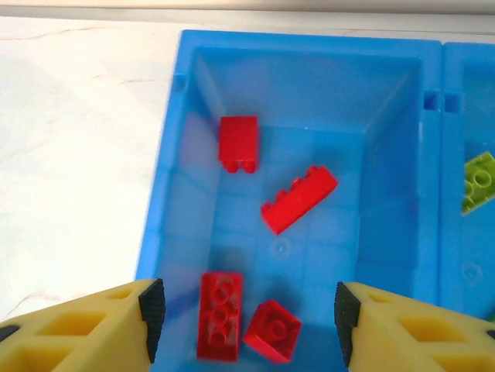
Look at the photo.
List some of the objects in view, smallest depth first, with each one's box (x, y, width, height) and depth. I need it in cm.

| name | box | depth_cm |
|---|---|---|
| blue plastic bin | [137, 31, 309, 341] | 22.2 |
| red toy brick | [244, 300, 58, 63] | 22.4 |
| lime green toy brick | [463, 152, 32, 62] | 23.1 |
| red toy brick | [196, 272, 46, 90] | 23.5 |
| red toy brick | [261, 166, 77, 69] | 23.5 |
| blue plastic bin | [439, 43, 56, 276] | 24.0 |
| red toy brick | [218, 116, 41, 58] | 25.0 |

